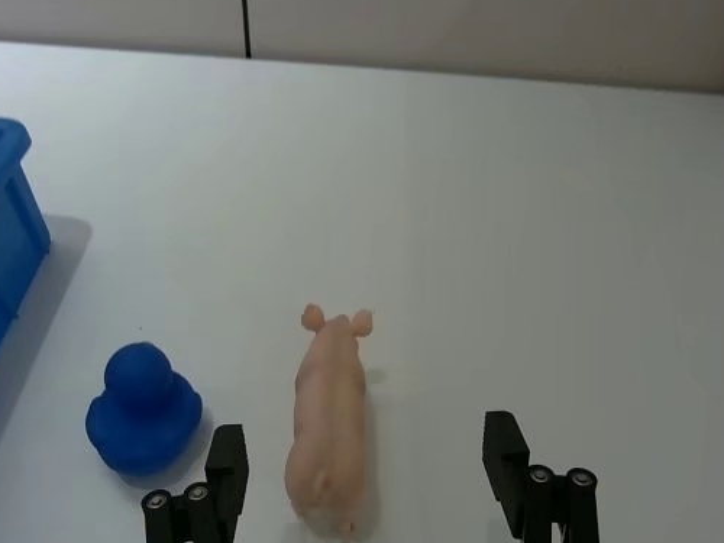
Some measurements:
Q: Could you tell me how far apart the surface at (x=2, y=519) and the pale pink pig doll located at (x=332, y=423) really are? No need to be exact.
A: 137 millimeters
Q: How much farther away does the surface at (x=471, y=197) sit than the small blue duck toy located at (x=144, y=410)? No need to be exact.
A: 161 millimeters
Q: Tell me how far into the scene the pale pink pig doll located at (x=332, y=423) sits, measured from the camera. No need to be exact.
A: 224 millimeters
